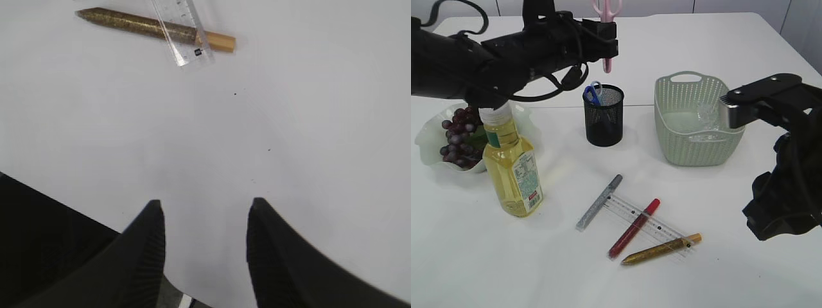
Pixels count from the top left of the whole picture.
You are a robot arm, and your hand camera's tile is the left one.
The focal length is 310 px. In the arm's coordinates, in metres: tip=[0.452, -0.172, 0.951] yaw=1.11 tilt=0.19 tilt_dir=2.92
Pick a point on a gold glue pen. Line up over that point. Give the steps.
Gold glue pen: pixel (148, 27)
Where the gripper would land: (208, 126)
Offset right in the image ≈ -0.049 m
Offset up in the image ≈ 0.082 m
Image right, in the arm's axes = (cos(yaw), sin(yaw)) = (cos(1.11), sin(1.11)) = (0.445, 0.896)
Image up, in the arm's axes = (-sin(yaw), cos(yaw)) = (-0.896, 0.445)
Move = offset right × image right + offset up × image up = -0.049 × (0.445, 0.896) + 0.082 × (-0.896, 0.445) = (-0.095, -0.007) m
New position = tip + move = (0.452, -0.172) + (-0.095, -0.007) = (0.357, -0.179) m
Length of the move = √((-0.095)² + (-0.007)²) = 0.095 m
Lined up already (within 0.02 m)? 0.095 ≥ 0.02, so no
